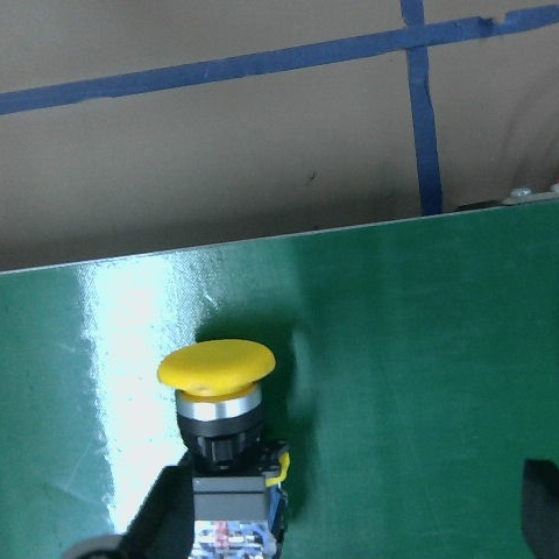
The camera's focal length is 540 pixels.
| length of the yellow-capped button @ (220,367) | 4.0 cm |
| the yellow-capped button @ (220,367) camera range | 18.2 cm |
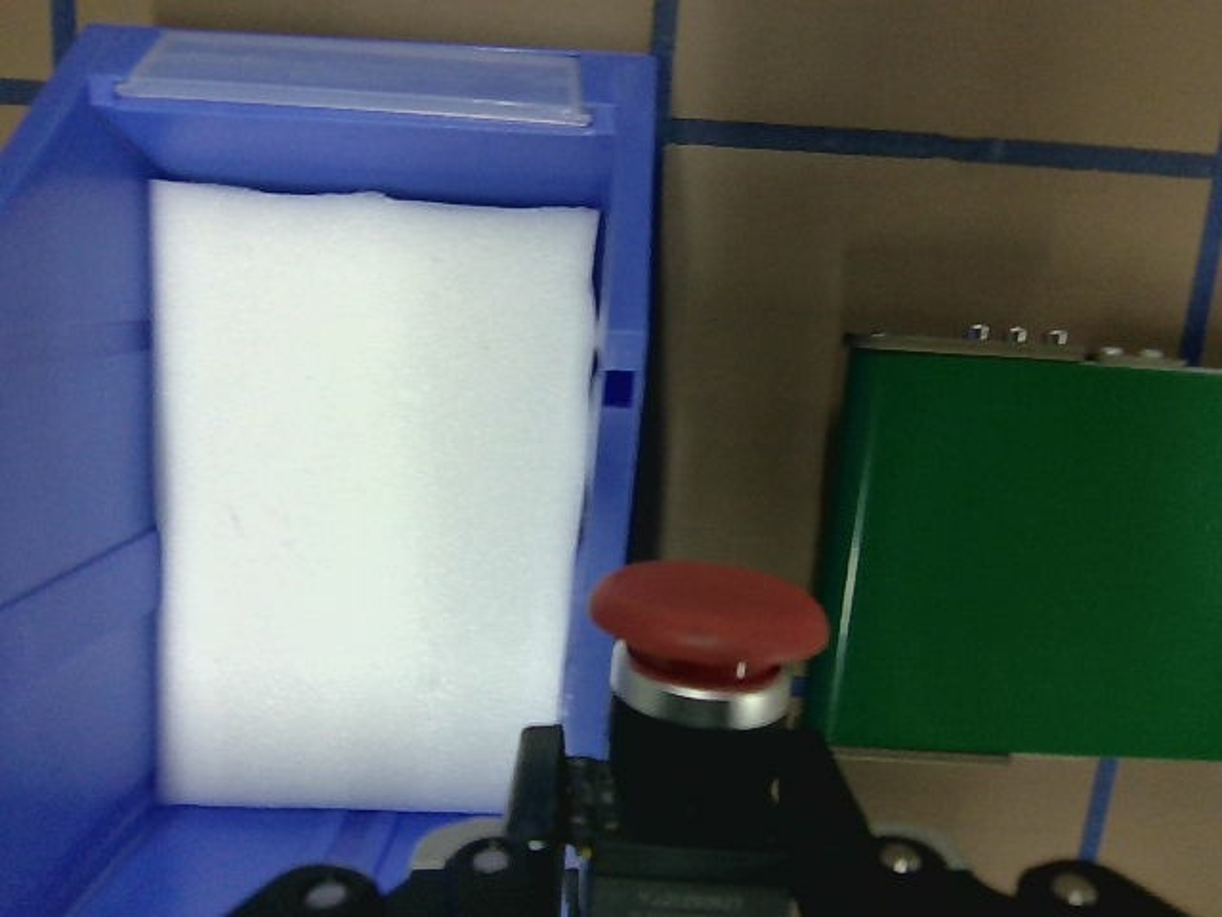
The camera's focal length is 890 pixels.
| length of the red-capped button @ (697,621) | 3.5 cm |
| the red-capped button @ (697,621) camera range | 12.7 cm |
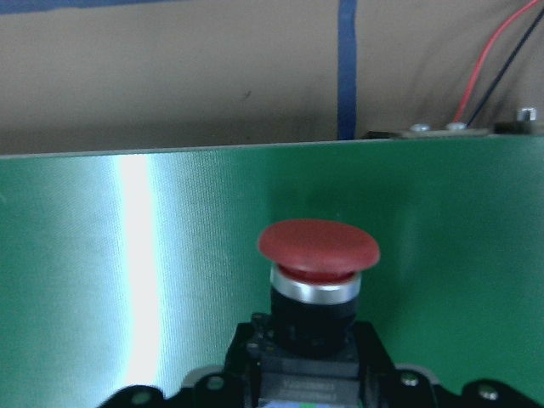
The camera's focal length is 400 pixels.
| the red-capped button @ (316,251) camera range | 13.2 cm |
